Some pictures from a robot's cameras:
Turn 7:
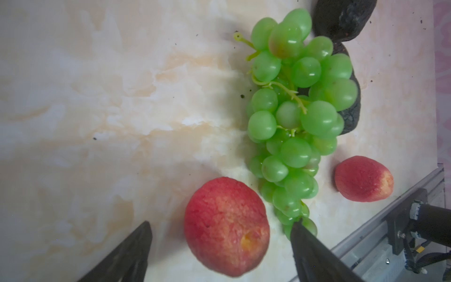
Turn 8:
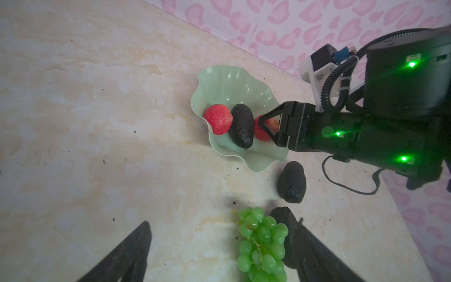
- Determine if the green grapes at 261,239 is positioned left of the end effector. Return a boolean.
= false
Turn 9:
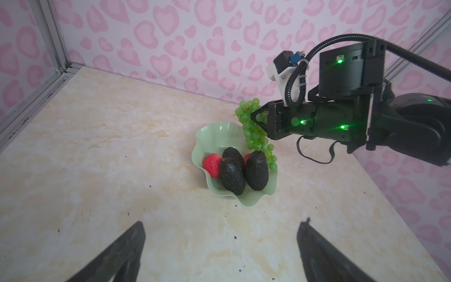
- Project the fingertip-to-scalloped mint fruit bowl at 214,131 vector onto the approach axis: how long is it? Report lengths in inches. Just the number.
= 13.4
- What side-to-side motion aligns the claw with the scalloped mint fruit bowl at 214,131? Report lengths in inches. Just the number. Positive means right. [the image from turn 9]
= -0.4
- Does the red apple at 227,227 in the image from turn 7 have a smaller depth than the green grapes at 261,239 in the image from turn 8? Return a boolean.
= true
